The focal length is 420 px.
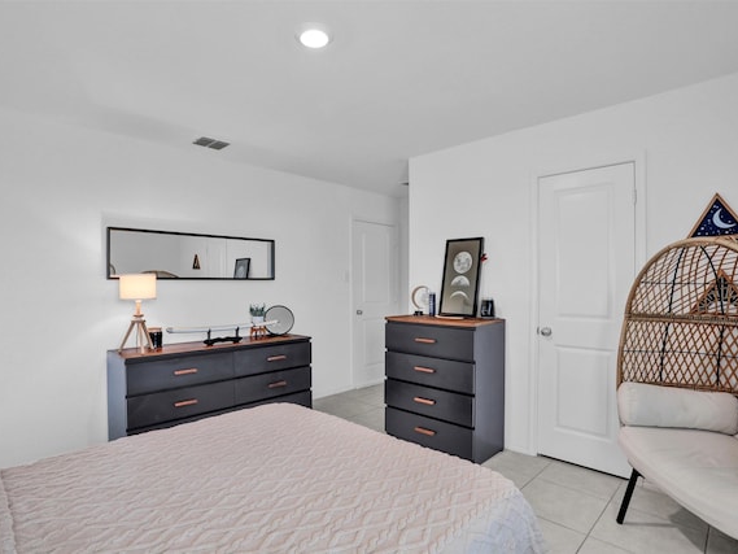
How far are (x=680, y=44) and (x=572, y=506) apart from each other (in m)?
2.49

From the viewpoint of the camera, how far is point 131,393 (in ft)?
8.99

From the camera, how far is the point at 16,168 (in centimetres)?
269

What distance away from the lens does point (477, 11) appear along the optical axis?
5.85 feet

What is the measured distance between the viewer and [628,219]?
275cm

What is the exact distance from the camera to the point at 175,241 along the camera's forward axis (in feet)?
11.3

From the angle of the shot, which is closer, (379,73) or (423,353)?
(379,73)

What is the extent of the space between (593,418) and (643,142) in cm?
182

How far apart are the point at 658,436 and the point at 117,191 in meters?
3.78

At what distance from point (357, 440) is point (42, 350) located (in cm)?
243

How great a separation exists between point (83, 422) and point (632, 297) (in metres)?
3.73

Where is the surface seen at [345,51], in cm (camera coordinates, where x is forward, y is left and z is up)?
(206, 12, 111)

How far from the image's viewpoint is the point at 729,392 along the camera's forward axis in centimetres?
224

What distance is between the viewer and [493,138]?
3361 mm

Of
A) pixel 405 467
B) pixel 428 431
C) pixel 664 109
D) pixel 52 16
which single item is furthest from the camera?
pixel 428 431

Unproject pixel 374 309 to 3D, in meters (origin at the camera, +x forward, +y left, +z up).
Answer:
(5.24, -0.06, -0.40)

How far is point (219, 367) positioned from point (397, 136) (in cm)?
226

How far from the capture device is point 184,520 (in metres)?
1.13

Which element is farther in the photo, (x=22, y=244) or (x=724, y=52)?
(x=22, y=244)

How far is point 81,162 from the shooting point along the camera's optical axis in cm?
297

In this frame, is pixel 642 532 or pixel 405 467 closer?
pixel 405 467

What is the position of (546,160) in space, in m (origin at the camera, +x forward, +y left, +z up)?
(3.09, -1.29, 0.85)

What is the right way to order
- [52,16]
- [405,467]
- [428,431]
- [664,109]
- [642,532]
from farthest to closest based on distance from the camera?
[428,431], [664,109], [642,532], [52,16], [405,467]
